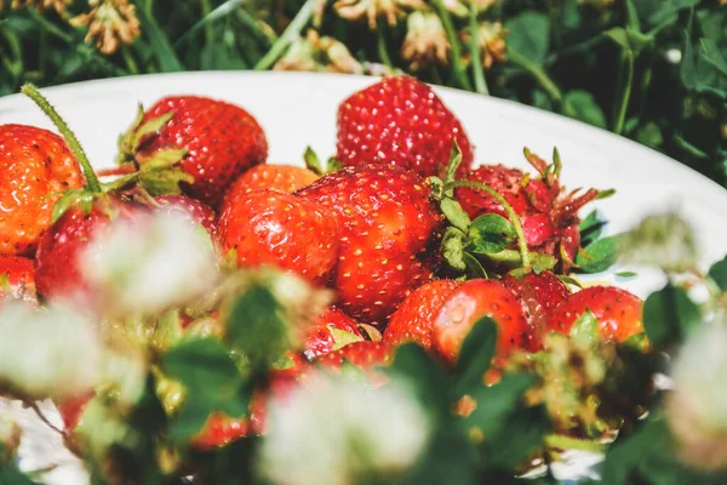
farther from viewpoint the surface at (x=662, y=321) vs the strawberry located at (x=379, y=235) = the strawberry located at (x=379, y=235)
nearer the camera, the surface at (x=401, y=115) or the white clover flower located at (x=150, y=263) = the white clover flower located at (x=150, y=263)
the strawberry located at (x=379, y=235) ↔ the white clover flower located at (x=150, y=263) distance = 0.128 meters
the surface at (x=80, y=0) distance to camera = 0.453 meters
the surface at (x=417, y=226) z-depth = 0.307 meters
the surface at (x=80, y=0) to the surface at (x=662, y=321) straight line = 0.311 meters
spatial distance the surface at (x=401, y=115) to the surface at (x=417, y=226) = 0.049 meters
